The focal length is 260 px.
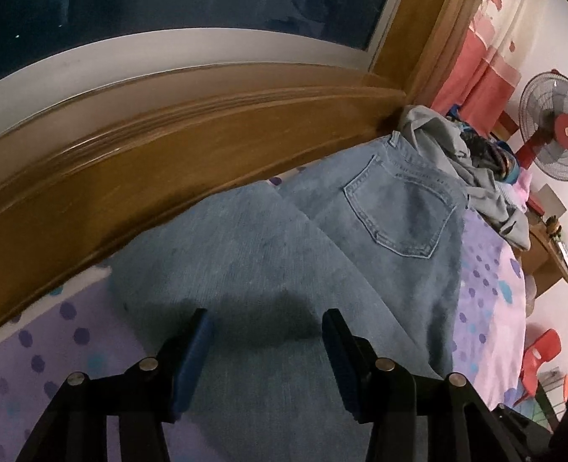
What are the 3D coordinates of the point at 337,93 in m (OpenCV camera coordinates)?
(0.067, -0.170, 0.279)

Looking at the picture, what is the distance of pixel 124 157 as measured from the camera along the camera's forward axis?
132mm

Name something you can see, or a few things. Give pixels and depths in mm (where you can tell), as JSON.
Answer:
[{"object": "wooden ledge", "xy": [143, 167], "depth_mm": 148}, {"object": "red stool", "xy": [549, 344]}, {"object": "red standing fan", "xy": [558, 129]}]

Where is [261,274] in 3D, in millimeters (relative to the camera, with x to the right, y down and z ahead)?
(-12, 24, 139)

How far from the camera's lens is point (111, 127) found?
124 mm

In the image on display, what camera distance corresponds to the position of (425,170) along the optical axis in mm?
311

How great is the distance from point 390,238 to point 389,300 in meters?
0.06

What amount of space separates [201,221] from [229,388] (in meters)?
0.10

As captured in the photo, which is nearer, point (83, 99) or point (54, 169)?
point (54, 169)

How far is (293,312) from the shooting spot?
0.13 metres

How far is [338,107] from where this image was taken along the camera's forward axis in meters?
0.29

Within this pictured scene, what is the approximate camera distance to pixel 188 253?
13.7cm

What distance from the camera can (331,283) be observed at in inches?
5.92

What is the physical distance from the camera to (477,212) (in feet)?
1.19

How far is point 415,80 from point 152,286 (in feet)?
1.93

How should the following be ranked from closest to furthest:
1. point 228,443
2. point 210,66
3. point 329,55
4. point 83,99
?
point 228,443 → point 83,99 → point 210,66 → point 329,55

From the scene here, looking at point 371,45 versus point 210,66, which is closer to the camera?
point 210,66

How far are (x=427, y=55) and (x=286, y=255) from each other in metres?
0.54
